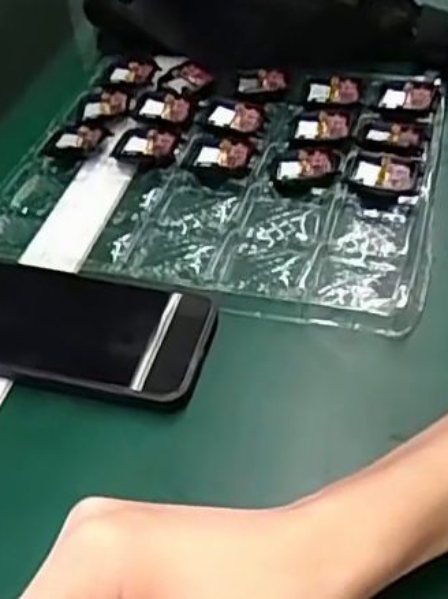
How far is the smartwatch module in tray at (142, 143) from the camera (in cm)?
56.1
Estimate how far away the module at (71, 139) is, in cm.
57.8
